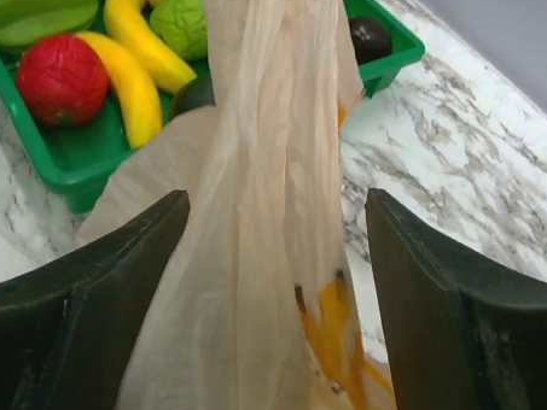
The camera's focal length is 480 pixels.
**Reading the image from its left edge, does the red fruit at (62, 81) come later than the green fruit at (178, 18)?**
no

**To make the green fruit at (178, 18)'s bounding box enclose the red fruit at (62, 81) as well, do you extend it on the right or left side?**
left

**Because of the green tray at (73, 159), which side of the frame is the risky lane, left or right?**
left

